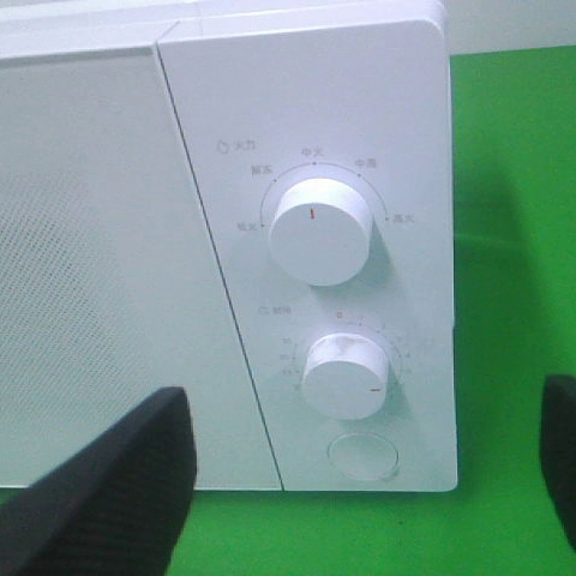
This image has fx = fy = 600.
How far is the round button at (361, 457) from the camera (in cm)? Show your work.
Real size ≈ 3.6 cm
Edges: (328, 457), (399, 457)
Size in pixels = 399 - 328 = 71 px
Depth = focal length · real size / size in pixels = 600 · 3.6 / 71 = 30.4 cm
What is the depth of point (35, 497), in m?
0.07
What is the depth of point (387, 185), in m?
0.21
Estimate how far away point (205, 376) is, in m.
0.28
